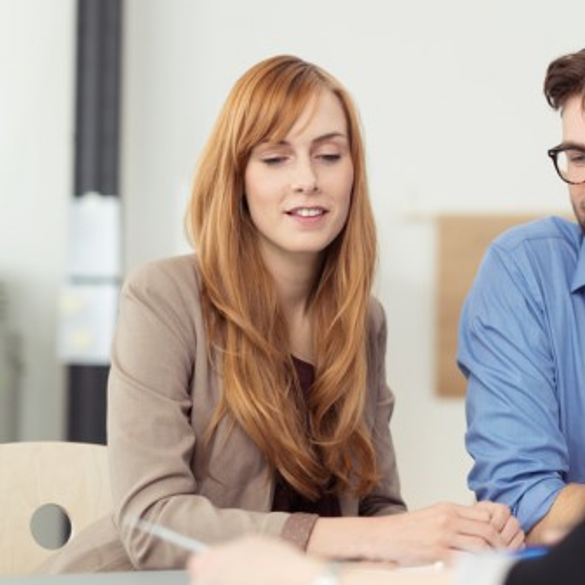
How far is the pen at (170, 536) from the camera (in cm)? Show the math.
Opposite edges: (133, 521), (204, 550)
Actual size parallel to the image plane ≈ 7.8 cm
Size in the image = √((204 − 133)² + (550 − 521)²) = 77 px
Focal length ≈ 2560 px
Distance = focal length × actual size / size in the image = 2560 × 7.8 / 77 = 259.3 cm
